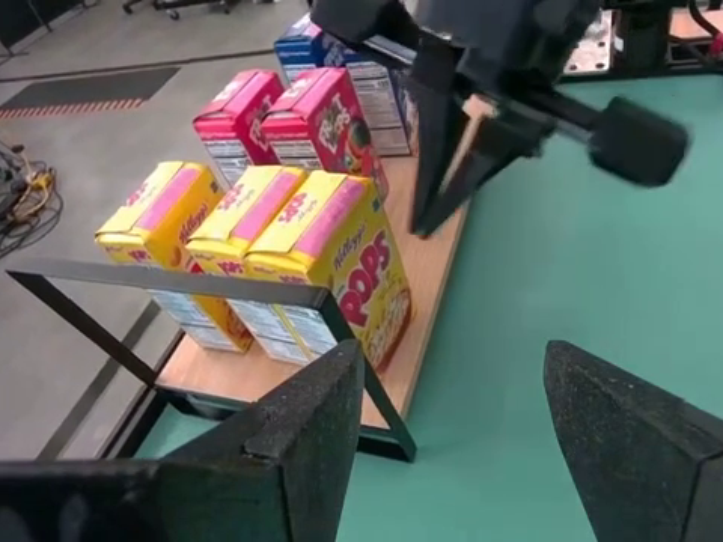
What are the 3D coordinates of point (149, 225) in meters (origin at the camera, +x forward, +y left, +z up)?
(0.298, 0.122, 0.027)

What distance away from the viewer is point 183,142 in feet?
8.640

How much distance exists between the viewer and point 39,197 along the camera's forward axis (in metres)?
2.641

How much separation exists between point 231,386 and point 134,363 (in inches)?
2.77

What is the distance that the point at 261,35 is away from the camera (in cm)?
338.2

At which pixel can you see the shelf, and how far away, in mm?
(434, 279), 368 mm

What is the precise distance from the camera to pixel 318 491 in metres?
0.074

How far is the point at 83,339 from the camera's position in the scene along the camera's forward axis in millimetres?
1838

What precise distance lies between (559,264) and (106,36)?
15.927 ft

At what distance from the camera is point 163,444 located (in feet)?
1.296

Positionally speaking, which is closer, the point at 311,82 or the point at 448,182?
the point at 448,182

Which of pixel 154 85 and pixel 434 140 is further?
pixel 154 85

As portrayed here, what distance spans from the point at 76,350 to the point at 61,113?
7.343ft

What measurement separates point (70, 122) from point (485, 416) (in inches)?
142.18

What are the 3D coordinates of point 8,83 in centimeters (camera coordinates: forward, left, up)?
(406.2, 272.0, 145.3)

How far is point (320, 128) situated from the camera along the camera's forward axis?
1.150 ft

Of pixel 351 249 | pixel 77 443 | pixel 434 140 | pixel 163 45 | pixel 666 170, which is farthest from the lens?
pixel 163 45

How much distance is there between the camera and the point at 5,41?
14.716 ft
